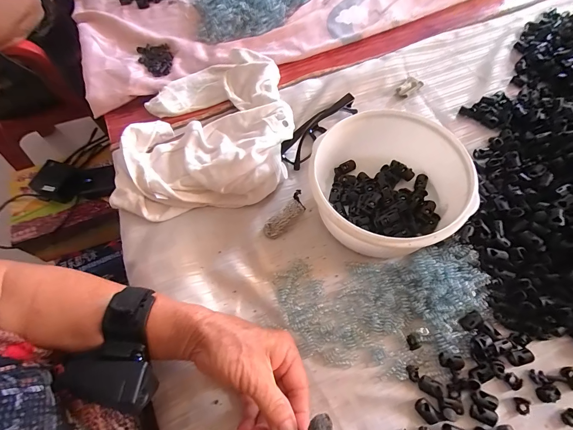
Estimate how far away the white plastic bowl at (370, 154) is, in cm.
34.2
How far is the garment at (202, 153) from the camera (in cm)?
42.0
